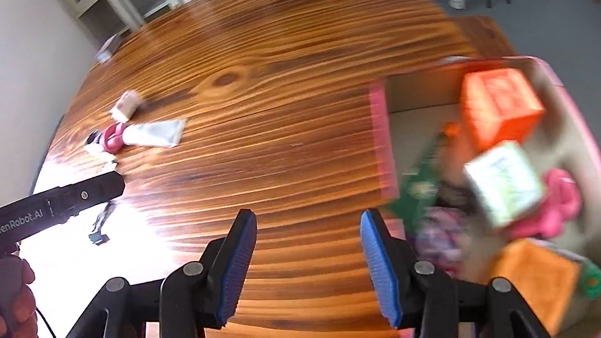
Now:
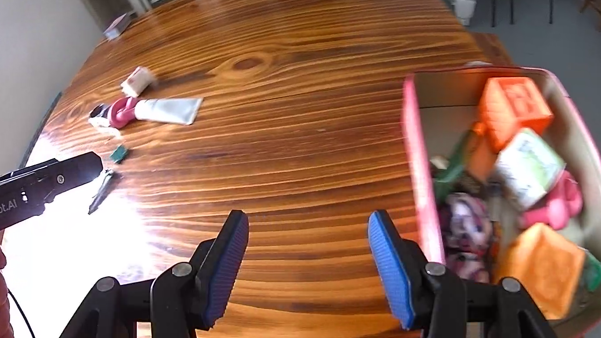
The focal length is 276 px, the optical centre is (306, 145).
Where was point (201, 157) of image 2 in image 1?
[185, 179]
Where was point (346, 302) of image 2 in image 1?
[323, 319]
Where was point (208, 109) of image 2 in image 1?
[191, 130]
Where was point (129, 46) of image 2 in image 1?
[120, 68]
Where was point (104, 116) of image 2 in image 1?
[98, 142]
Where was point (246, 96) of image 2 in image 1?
[225, 113]
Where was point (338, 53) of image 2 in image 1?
[314, 59]
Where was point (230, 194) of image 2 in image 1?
[212, 215]
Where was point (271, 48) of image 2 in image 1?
[249, 60]
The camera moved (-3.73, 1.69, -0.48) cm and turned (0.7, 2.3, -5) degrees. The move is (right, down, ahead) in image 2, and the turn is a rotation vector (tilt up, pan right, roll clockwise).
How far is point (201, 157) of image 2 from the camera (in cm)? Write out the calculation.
Match in image 1: (185, 179)
Lens distortion: too large to triangulate
Depth by eye ≈ 29.9 cm
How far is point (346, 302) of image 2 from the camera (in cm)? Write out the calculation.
Match in image 1: (323, 319)
Lens distortion: too large to triangulate
Depth by eye ≈ 18.7 cm
